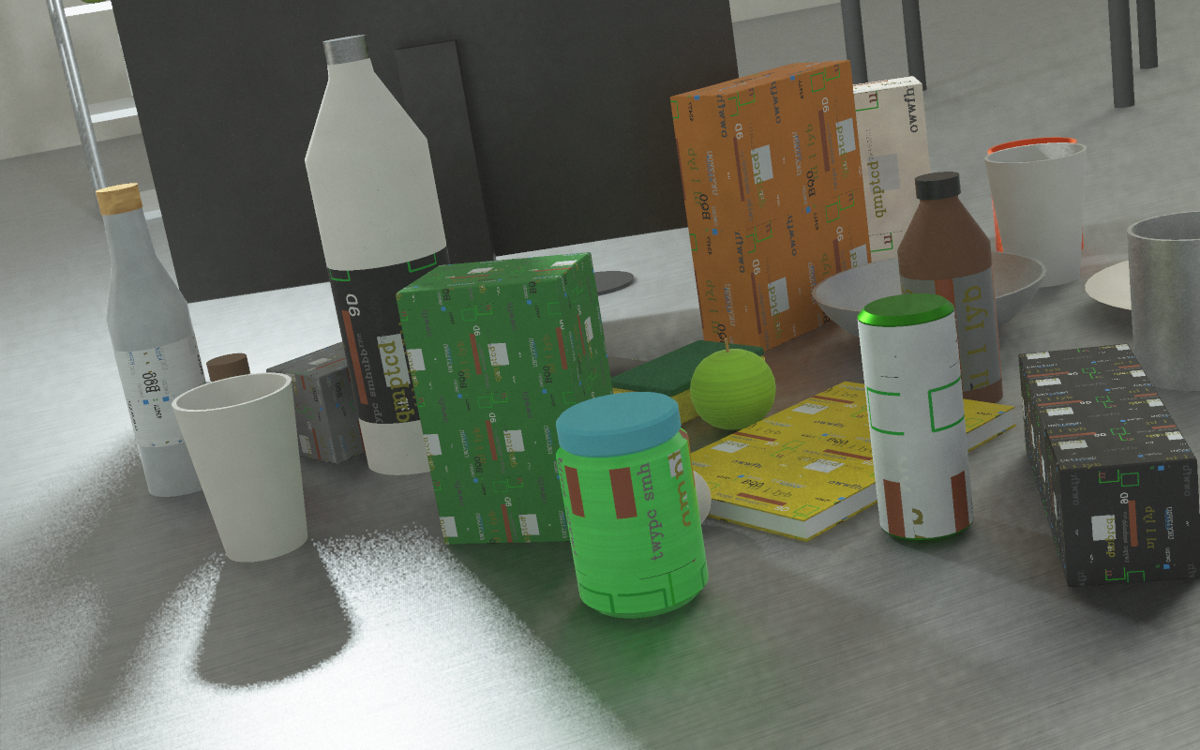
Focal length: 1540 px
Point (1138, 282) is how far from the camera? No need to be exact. 1045 millimeters.
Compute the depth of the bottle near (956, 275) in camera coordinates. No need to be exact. 1038 millimeters.
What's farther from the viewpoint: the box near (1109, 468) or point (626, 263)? Point (626, 263).
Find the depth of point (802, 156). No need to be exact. 1290 millimeters.
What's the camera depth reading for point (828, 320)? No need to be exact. 1335 millimeters.
